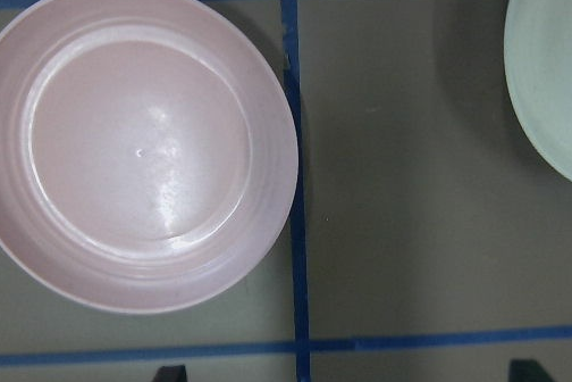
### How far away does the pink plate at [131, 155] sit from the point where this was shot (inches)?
14 inches.

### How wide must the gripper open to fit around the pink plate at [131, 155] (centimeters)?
21 centimeters.

